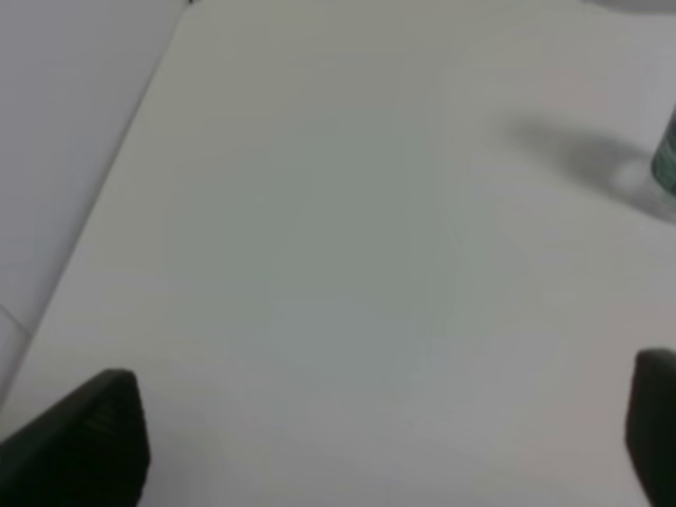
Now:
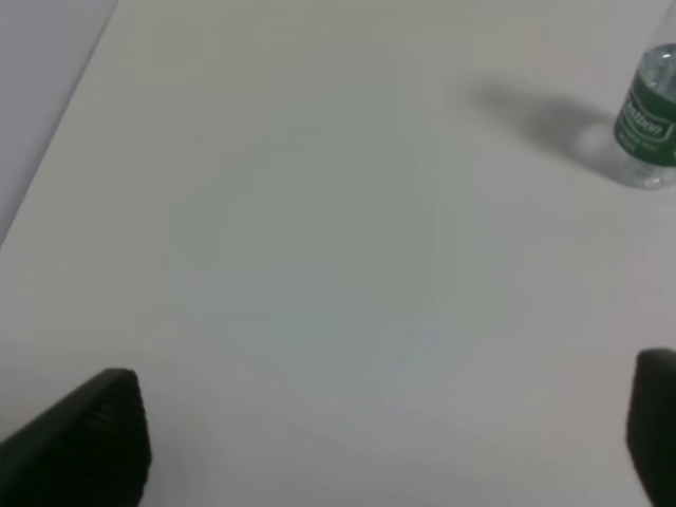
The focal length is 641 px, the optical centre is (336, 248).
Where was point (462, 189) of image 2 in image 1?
[499, 224]
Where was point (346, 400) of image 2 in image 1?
[391, 433]
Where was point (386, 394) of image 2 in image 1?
[428, 427]
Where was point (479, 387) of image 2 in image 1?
[519, 421]
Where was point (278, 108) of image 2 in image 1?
[320, 145]
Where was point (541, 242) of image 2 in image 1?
[578, 277]
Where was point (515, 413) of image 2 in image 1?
[556, 448]
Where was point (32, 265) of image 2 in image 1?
[92, 299]
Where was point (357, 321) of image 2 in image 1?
[399, 355]
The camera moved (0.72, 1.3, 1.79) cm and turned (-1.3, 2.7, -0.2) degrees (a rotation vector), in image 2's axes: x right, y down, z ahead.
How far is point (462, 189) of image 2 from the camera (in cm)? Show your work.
Same point in image 1: (499, 224)
Lens distortion: small
Corrected for the turn = (499, 224) rotated by (1.3, -2.7, 0.2) degrees = (467, 210)
Parallax in y = 210 − 189 = 21 px
Pixels from centre = 210 − 248 = -38 px
Depth = (focal length × move down − pixels from centre × move ahead) ÷ parallax = (641 × 1.3 − (-38) × 1.79) ÷ 21 = (833.3 − (-68.02)) ÷ 21 = 901.32 ÷ 21 = 42.9 cm
